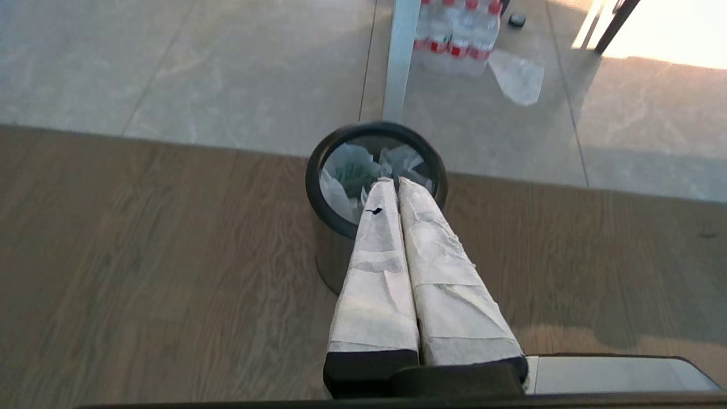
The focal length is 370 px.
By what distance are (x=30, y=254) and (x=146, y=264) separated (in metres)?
0.256

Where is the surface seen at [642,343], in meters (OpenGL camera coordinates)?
(0.593, -0.284, -0.772)

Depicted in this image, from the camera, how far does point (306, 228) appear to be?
0.857 metres

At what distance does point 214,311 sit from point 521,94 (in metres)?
1.018

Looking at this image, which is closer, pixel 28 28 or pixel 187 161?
pixel 187 161

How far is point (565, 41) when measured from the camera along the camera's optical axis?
4.054ft

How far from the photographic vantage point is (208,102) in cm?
104.0

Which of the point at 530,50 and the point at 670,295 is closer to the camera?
the point at 670,295

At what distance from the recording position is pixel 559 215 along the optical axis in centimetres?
90.8

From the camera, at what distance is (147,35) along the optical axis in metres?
1.170

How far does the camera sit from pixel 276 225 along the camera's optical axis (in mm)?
863

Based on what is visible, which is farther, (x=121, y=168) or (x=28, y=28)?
(x=28, y=28)

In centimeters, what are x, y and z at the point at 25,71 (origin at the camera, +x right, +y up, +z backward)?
(-98.2, 40.2, -107.1)

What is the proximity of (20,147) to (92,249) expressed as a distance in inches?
15.28

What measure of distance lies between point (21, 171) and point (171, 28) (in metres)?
0.614

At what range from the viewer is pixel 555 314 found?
79.2 cm

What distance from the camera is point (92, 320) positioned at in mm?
748

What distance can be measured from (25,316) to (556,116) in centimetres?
137.8

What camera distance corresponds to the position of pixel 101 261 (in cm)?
80.7

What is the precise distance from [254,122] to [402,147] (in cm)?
56.8

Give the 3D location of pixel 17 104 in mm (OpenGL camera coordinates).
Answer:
(-950, 287, -1010)

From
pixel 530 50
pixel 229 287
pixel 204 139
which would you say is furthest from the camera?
pixel 530 50

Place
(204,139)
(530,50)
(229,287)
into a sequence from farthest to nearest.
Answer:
1. (530,50)
2. (204,139)
3. (229,287)
